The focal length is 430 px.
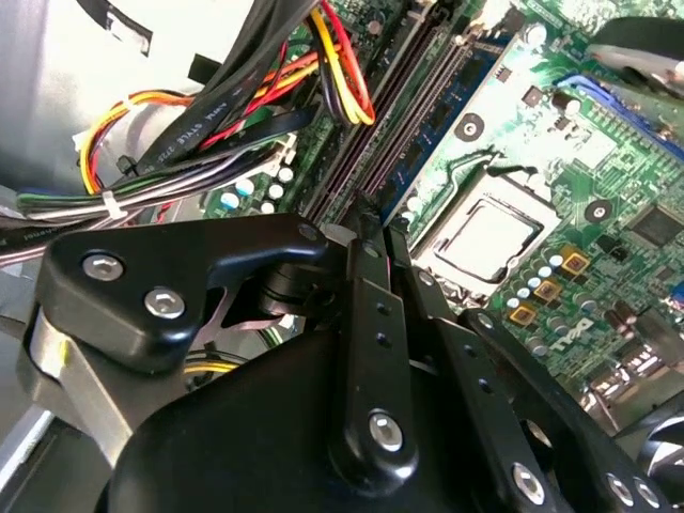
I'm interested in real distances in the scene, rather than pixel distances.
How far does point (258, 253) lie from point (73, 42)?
0.486ft

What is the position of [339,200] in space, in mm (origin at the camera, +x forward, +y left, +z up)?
(185, 0, 23)

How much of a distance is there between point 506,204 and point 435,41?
0.075m

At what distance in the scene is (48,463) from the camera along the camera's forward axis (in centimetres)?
20.0

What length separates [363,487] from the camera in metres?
0.059

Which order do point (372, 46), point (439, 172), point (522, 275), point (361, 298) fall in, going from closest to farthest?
point (361, 298), point (372, 46), point (439, 172), point (522, 275)

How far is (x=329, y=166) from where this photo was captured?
169 millimetres

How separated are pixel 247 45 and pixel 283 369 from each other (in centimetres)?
7.3

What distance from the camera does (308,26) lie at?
10.3 centimetres

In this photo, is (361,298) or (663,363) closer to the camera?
(361,298)

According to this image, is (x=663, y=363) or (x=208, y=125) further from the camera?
(x=663, y=363)

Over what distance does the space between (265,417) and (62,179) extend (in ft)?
0.651

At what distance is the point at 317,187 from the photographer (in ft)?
0.565

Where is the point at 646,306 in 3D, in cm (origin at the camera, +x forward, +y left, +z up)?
(21.9, -15.9, -2.7)

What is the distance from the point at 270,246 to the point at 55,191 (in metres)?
0.169

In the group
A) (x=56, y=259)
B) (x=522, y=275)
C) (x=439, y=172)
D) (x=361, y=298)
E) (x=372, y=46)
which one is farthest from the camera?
(x=522, y=275)

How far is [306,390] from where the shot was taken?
72 mm

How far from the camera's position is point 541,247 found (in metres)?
0.197

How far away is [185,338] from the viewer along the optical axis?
0.068 metres

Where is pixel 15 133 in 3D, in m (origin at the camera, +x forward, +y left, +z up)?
(0.193, 0.149, 0.056)

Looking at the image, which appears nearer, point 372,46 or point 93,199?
point 93,199

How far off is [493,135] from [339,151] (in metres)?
0.063

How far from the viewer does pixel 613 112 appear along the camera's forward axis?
0.163 metres
